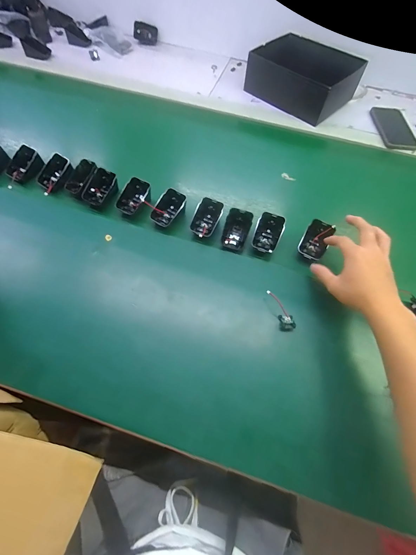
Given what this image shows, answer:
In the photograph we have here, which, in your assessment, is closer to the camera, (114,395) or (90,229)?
(114,395)

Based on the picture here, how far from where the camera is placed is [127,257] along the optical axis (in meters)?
0.458

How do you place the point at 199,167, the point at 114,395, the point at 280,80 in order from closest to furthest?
the point at 114,395 → the point at 280,80 → the point at 199,167

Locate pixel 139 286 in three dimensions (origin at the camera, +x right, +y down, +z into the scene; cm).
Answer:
(-11.2, 1.5, 44.0)

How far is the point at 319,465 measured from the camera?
336 mm

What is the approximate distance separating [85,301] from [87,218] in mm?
156

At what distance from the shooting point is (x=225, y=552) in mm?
359

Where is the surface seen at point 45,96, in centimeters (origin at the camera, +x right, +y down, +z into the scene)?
(-50.4, -56.0, 83.2)

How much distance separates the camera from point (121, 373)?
1.300 ft

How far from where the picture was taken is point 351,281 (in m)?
0.359

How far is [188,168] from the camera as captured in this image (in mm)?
1048

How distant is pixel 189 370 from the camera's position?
384 millimetres

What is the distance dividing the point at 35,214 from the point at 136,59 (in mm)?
602

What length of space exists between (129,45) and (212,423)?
3.330 ft

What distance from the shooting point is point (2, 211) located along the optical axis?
48.4 cm

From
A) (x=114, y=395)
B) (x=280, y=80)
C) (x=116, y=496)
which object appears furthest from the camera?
(x=280, y=80)

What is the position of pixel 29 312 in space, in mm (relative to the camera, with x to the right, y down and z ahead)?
(-287, 57, 431)

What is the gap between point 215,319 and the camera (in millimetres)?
406

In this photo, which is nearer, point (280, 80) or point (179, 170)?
point (280, 80)

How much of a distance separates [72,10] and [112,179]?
1142mm

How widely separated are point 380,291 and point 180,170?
2.950 ft

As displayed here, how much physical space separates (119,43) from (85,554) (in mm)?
1149

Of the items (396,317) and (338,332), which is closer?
(396,317)
